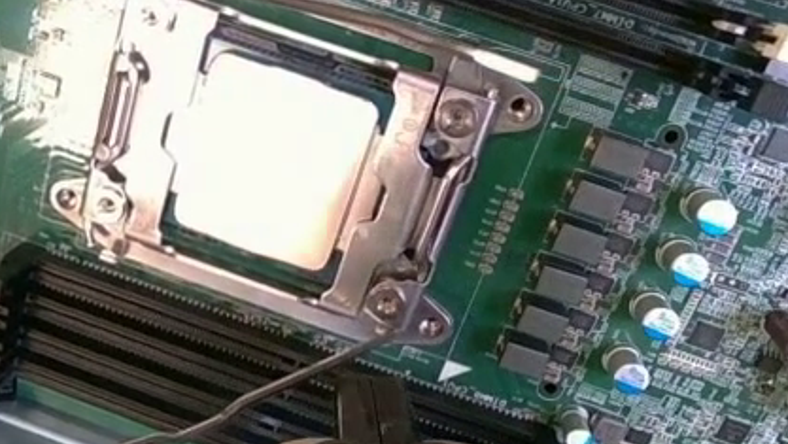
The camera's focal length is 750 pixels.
**Question:** Check whether the cpu near (x=274, y=165) measures more than 90mm from side to side. Return a boolean.
**Answer:** false

